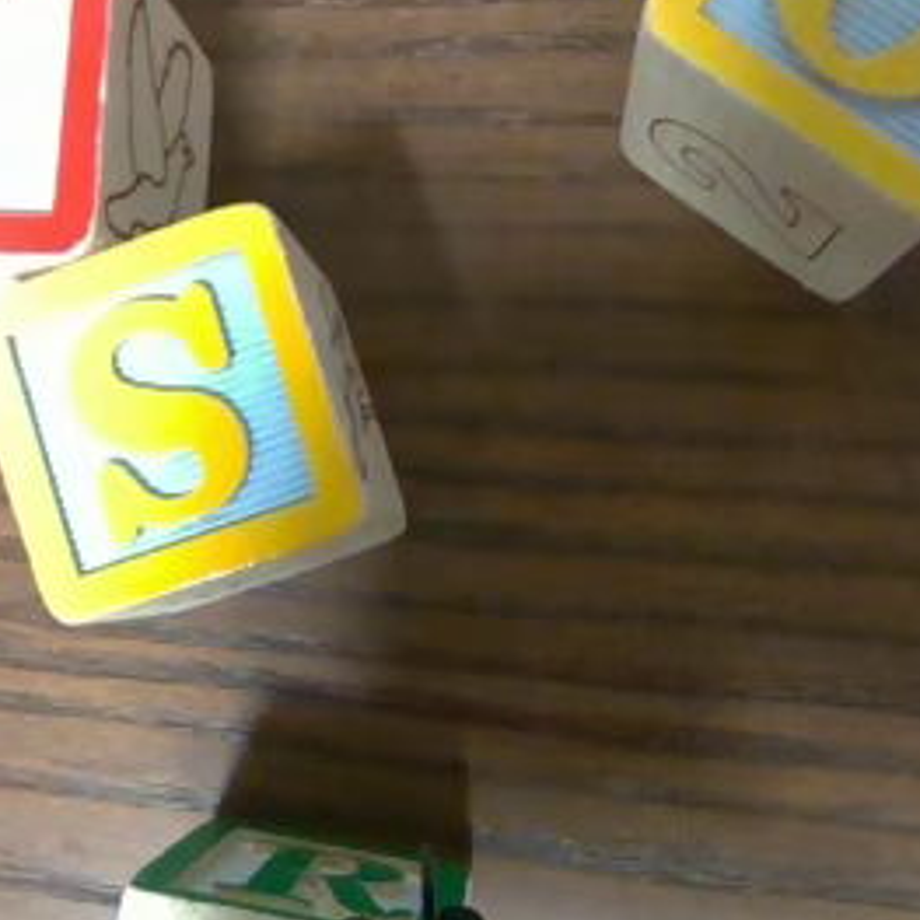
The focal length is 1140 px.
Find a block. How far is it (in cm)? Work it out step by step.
Pixel: (190, 449)
Edge pixels: (122, 246), (236, 587)
Size in pixels = sqrt((236 - 122)^2 + (587 - 246)^2) = 360 px
Actual size ≈ 3.1 cm
Distance = focal length * actual size / size in pixels = 1140 * 3.1 / 360 = 9.8 cm
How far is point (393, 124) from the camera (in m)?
0.124
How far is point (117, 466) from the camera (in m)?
0.098
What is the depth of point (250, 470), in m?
0.097
